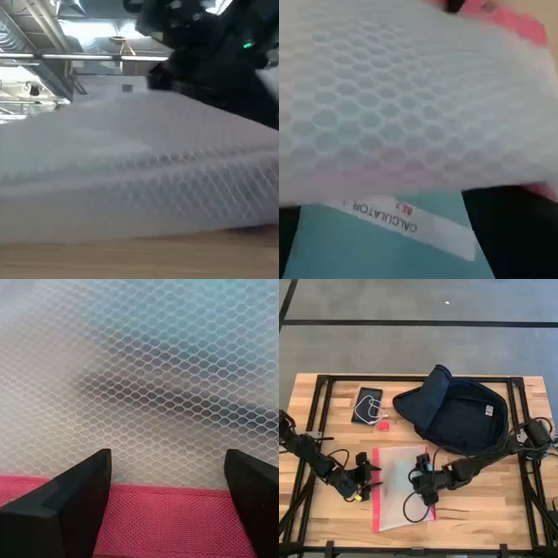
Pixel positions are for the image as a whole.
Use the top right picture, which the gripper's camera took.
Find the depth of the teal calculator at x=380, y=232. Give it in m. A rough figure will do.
0.15m.

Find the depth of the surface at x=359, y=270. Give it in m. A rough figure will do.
0.14m.

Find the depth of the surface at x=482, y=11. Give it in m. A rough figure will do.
0.24m.

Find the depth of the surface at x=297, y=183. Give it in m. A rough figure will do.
0.08m.

